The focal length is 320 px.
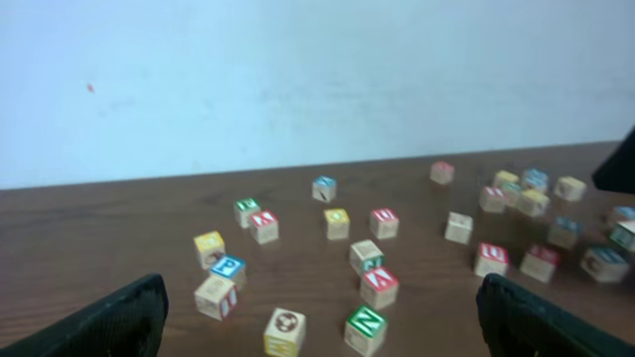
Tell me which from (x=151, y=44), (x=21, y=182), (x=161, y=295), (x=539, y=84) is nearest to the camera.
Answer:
(x=161, y=295)

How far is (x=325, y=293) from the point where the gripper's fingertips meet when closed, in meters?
0.293

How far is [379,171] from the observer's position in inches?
25.59

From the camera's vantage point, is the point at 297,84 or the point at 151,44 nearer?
the point at 151,44

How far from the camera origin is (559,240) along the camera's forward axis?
45.4 centimetres

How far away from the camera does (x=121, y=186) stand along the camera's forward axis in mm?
567

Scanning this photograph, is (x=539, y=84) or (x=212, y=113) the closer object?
(x=212, y=113)

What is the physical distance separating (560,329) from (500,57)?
738mm

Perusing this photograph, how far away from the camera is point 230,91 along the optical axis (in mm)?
561

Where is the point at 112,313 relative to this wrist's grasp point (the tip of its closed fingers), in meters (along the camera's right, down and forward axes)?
(-0.048, -0.002, -0.020)

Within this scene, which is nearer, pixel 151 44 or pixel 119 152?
pixel 151 44

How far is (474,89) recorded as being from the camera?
0.681 metres

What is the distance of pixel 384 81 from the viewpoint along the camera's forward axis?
62.2 centimetres

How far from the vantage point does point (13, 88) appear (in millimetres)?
481

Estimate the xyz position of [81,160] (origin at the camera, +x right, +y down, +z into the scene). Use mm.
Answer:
(-412, -33, 552)

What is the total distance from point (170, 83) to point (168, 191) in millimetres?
182

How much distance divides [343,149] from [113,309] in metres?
0.609

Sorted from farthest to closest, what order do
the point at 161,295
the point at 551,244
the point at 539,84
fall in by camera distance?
the point at 539,84
the point at 551,244
the point at 161,295

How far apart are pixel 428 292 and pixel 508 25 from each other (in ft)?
1.844

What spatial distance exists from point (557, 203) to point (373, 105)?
0.372m

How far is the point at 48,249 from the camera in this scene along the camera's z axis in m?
0.420

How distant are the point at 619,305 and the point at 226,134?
1.993 feet

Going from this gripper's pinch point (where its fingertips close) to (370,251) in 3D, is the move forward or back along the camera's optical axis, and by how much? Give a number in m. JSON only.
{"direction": "forward", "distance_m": 0.296}

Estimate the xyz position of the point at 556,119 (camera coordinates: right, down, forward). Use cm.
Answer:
(57.5, -14.5, 77.7)

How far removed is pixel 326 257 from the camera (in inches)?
16.66

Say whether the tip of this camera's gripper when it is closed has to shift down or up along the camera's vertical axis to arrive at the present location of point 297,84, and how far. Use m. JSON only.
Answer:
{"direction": "up", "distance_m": 0.204}

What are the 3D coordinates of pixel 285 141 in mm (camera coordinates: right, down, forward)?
(-68, -73, 629)
